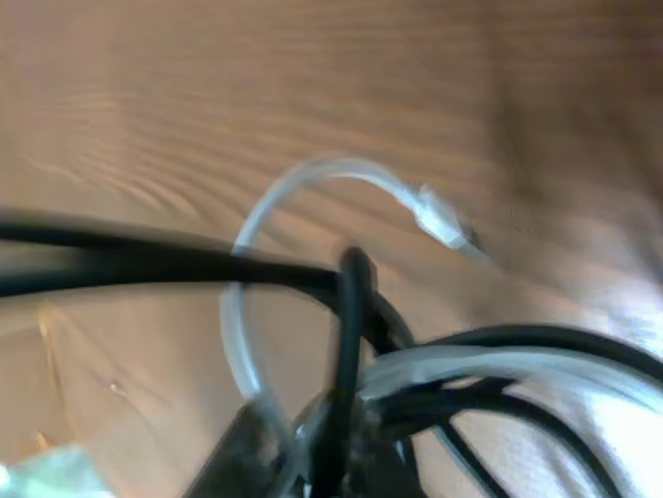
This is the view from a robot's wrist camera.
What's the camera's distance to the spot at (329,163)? 0.232 m
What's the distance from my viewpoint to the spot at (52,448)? 0.828 m
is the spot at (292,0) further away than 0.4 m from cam no
